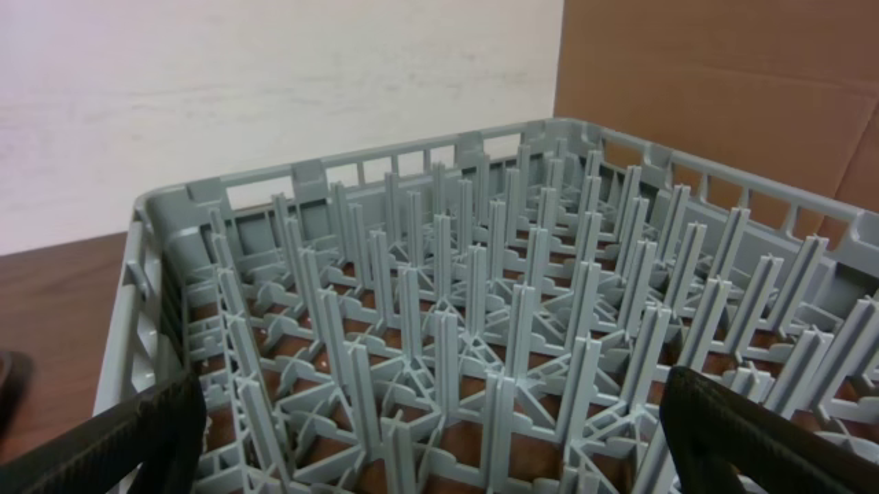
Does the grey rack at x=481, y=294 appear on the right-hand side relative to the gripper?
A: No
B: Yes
B
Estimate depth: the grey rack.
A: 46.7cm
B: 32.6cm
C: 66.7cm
B
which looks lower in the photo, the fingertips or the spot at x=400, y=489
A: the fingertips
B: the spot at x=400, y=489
B
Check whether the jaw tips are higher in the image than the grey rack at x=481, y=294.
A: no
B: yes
A
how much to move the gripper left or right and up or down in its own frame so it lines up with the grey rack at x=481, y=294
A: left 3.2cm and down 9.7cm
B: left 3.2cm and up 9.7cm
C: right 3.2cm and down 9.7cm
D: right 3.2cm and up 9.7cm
C
